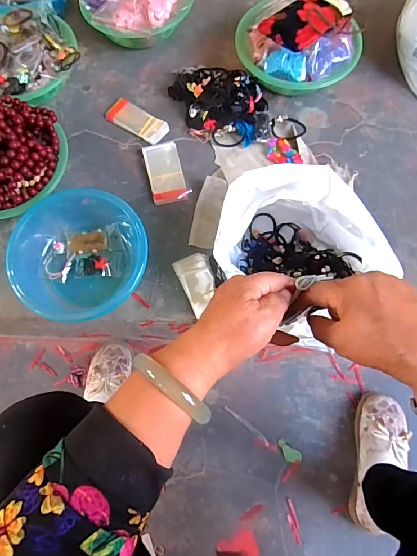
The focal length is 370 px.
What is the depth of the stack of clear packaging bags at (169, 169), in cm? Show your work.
Edges: (159, 143), (173, 202)
True span ≈ 11.5 cm
Span in pixels = √((173 − 159)² + (202 − 143)²) = 61 px
Depth = focal length × true span / span in pixels = 370 × 11.5 / 61 = 69.8 cm
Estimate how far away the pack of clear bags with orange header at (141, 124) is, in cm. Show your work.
Edges: (111, 106), (164, 137)
True span ≈ 12.5 cm
Span in pixels = √((164 − 111)² + (137 − 106)²) = 61 px
Depth = focal length × true span / span in pixels = 370 × 12.5 / 61 = 75.8 cm
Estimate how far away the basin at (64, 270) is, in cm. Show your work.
Edges: (5, 255), (148, 255)
True span ≈ 24.6 cm
Span in pixels = 148 − 5 = 143 px
Depth = focal length × true span / span in pixels = 370 × 24.6 / 143 = 63.7 cm
